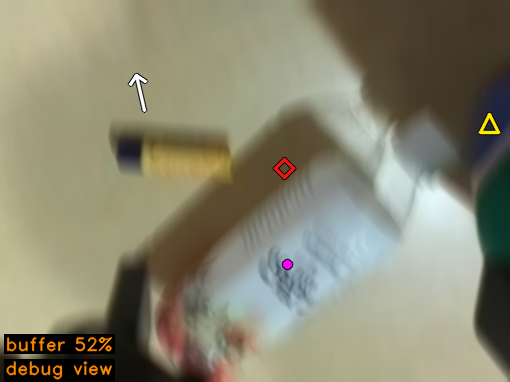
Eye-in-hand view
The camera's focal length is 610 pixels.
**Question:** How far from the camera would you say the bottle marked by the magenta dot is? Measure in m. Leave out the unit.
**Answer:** 0.339

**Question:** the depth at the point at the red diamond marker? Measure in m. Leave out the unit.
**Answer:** 0.381

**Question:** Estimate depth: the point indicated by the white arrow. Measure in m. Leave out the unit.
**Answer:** 0.349

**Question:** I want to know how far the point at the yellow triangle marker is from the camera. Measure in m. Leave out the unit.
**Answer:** 0.342

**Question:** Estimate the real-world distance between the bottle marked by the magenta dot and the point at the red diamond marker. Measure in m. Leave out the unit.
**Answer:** 0.069

